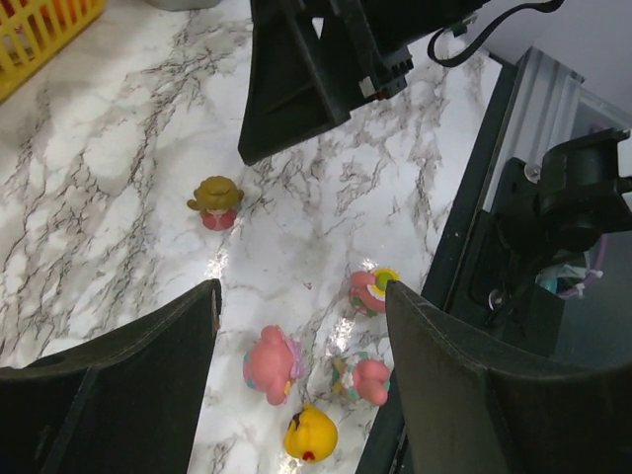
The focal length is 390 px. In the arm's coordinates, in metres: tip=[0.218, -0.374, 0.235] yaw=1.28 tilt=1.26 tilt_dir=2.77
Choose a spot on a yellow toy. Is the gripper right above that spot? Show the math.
Yellow toy: at (312, 434)
Going straight down, the gripper lands at: (260, 342)
Gap right in the image: about 0.040 m
Gap up in the image: about -0.065 m
Image right, in the arm's axes = (cos(yaw), sin(yaw)) = (cos(1.28), sin(1.28)) = (0.287, 0.958)
Image up, in the arm's axes = (-sin(yaw), cos(yaw)) = (-0.958, 0.287)
Move = gap right * image right + gap up * image up = 0.040 * (0.287, 0.958) + (-0.065) * (-0.958, 0.287) = (0.074, 0.020) m
Target = tip + move = (0.218, -0.374) + (0.074, 0.020) = (0.292, -0.354) m
Length of the move = sqrt(0.074^2 + 0.020^2) = 0.077 m
Lined up (within 0.02 m)? 0.077 >= 0.02, so no
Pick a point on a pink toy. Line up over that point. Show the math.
Pink toy: at (273, 364)
Going straight down, the gripper lands at: (260, 342)
Gap right in the image: about 0.009 m
Gap up in the image: about -0.017 m
Image right, in the arm's axes = (cos(yaw), sin(yaw)) = (cos(1.28), sin(1.28)) = (0.287, 0.958)
Image up, in the arm's axes = (-sin(yaw), cos(yaw)) = (-0.958, 0.287)
Move = gap right * image right + gap up * image up = 0.009 * (0.287, 0.958) + (-0.017) * (-0.958, 0.287) = (0.019, 0.004) m
Target = tip + move = (0.218, -0.374) + (0.019, 0.004) = (0.237, -0.370) m
Length of the move = sqrt(0.019^2 + 0.004^2) = 0.019 m
Lined up to begin with (within 0.02 m)? 0.019 < 0.02, so yes
